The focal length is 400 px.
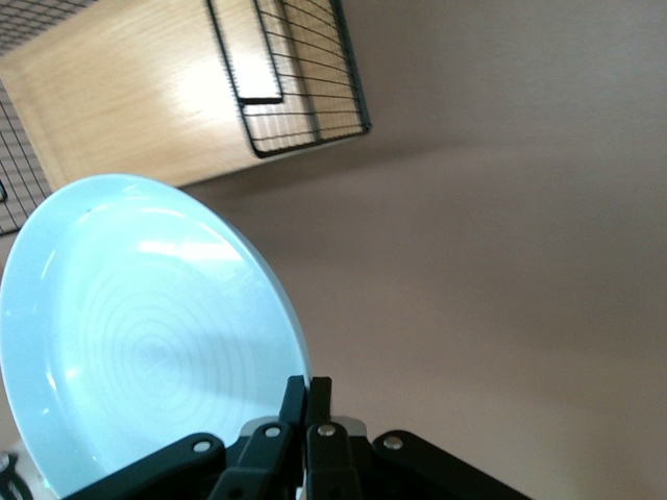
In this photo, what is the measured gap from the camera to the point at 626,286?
404 mm

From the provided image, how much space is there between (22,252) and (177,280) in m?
0.082

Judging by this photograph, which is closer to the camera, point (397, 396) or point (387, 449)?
point (387, 449)

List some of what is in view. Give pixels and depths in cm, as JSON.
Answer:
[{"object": "plate", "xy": [147, 333], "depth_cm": 19.6}]

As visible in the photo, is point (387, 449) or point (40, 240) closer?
point (387, 449)

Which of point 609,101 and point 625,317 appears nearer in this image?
point 609,101

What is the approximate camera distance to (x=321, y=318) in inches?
21.50

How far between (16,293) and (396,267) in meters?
0.366

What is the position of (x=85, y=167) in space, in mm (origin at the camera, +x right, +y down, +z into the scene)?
(-239, -81, 383)

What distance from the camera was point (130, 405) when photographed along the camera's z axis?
21.0cm

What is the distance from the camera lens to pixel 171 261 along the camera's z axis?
18.1cm

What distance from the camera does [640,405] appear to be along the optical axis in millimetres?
438

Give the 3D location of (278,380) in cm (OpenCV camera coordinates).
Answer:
(-2.4, 5.5, 17.1)

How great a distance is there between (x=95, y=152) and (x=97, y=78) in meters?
0.066

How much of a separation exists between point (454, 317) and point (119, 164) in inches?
15.41

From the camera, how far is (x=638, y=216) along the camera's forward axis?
38.0 cm

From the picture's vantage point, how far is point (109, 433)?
0.706 ft

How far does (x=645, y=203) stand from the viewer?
375 mm
